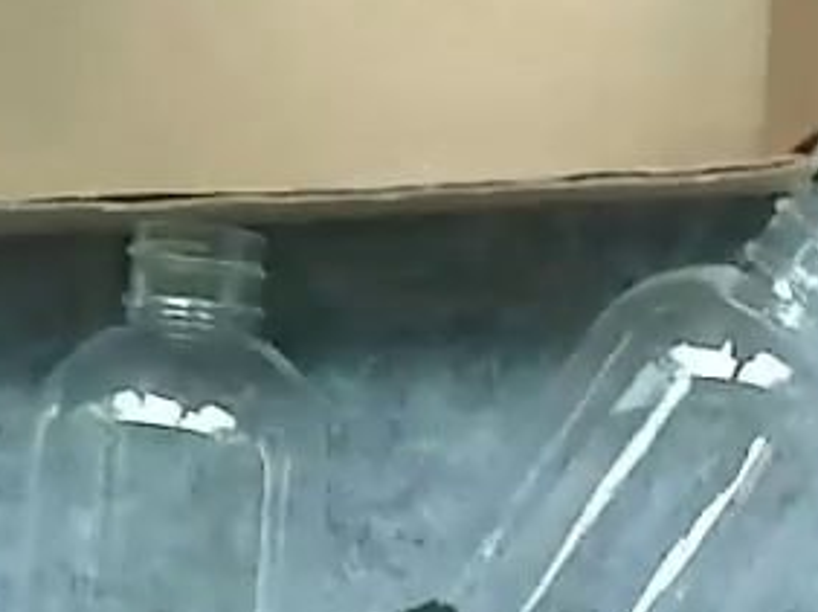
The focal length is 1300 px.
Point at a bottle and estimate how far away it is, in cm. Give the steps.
Pixel: (123, 601)
Edges: (25, 564), (282, 585)
Span in pixels = sqrt((282 - 25)^2 + (585 - 564)^2) = 258 px
Real span ≈ 4.2 cm
Distance from the camera = focal length * real span / span in pixels = 1300 * 4.2 / 258 = 21.2 cm
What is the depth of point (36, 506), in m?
0.21
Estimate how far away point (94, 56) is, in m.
0.21
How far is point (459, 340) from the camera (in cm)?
20.5
